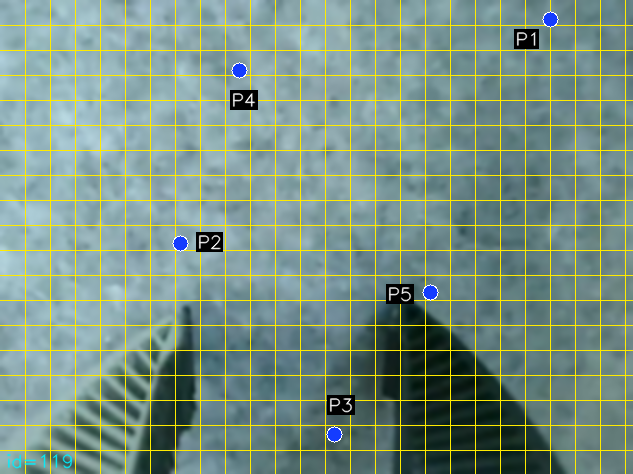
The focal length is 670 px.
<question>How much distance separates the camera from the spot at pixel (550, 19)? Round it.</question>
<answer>12 cm</answer>
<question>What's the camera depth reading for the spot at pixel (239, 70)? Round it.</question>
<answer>11 cm</answer>
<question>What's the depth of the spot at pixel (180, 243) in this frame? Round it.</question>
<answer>12 cm</answer>
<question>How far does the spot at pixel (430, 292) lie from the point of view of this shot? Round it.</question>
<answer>13 cm</answer>
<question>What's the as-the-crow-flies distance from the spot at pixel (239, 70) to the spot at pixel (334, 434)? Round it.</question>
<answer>7 cm</answer>
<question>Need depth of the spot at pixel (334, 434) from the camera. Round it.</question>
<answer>13 cm</answer>
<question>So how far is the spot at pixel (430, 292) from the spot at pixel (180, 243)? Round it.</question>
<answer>5 cm</answer>
